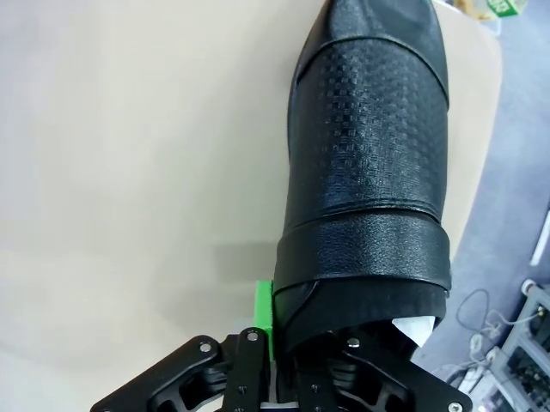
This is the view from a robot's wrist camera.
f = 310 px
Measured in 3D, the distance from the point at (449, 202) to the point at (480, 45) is 0.113 m.
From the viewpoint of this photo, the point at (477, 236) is 1.228 m away.
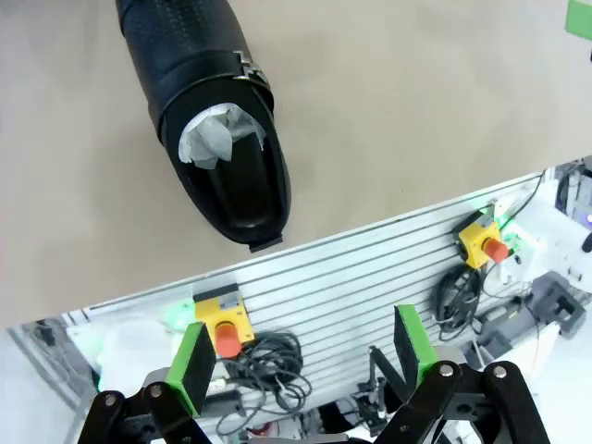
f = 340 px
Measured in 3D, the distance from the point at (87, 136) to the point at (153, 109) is 0.107 m.
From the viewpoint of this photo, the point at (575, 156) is 0.442 m away.
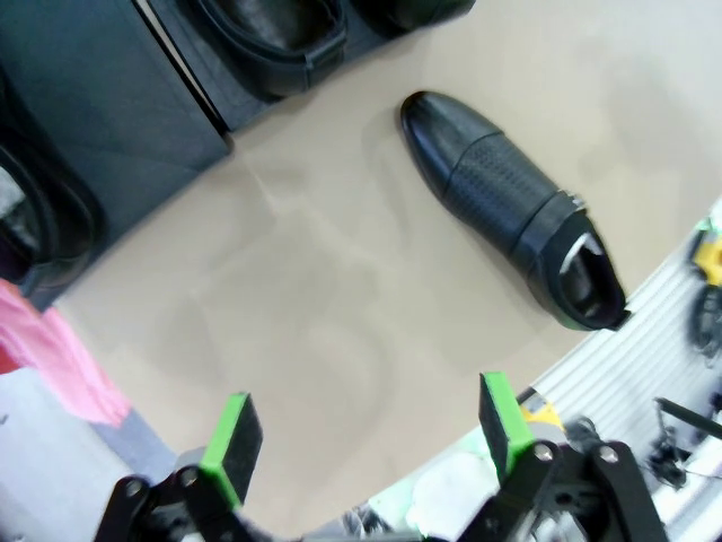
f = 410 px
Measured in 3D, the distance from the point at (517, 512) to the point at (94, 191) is 0.310 m.
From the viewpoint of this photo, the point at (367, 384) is 0.392 m away.
